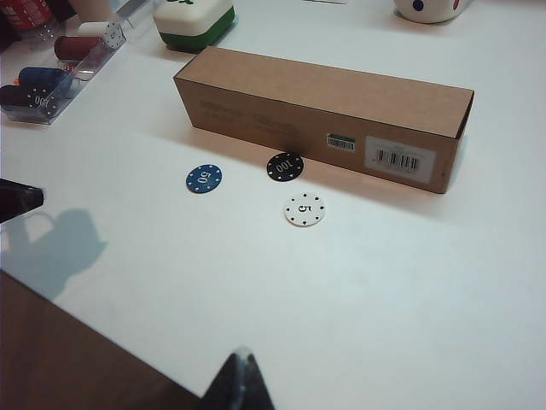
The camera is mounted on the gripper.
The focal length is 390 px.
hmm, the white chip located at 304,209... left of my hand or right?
right
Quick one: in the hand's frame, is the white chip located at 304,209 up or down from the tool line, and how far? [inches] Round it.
down 4 inches
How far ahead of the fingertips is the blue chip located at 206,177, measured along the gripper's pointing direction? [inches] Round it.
12 inches
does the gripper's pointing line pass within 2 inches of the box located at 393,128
no
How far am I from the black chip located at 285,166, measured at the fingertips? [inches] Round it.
12 inches
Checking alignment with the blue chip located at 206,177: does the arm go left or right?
left
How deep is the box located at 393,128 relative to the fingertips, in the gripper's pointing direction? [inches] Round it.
10 inches
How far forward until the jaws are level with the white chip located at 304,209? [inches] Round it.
10 inches
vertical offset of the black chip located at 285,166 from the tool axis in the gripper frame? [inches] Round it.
down 4 inches
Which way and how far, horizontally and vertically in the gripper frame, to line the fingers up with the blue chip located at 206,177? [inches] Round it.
left 3 inches, then down 4 inches
